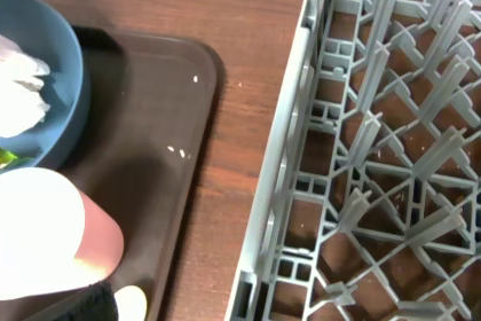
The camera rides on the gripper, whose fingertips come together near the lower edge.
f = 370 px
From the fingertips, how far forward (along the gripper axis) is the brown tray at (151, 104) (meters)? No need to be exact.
about 0.26 meters

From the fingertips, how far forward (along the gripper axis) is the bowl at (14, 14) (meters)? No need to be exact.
about 0.28 meters

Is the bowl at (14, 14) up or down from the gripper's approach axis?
up

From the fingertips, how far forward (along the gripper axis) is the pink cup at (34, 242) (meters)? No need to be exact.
about 0.10 meters

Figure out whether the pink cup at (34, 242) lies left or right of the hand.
left

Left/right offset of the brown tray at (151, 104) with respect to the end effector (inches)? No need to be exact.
left: 5 inches

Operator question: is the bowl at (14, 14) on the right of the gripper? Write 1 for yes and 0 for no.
0

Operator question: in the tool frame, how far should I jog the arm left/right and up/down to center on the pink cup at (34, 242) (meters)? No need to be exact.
left: 0.15 meters, down: 0.05 meters

